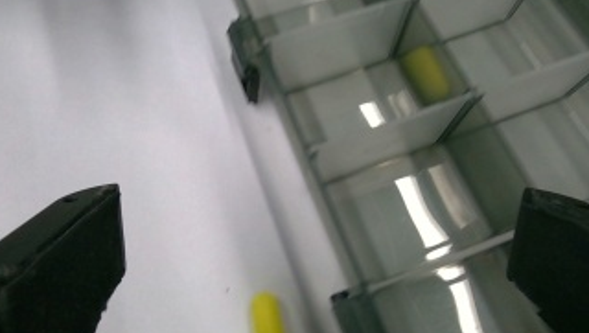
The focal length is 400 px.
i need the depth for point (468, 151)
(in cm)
16.2 cm
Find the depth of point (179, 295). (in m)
0.158 m
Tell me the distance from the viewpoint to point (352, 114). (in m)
0.187 m
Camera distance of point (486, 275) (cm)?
16.0 cm
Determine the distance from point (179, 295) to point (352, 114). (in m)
0.109 m
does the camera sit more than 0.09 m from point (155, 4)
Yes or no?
yes
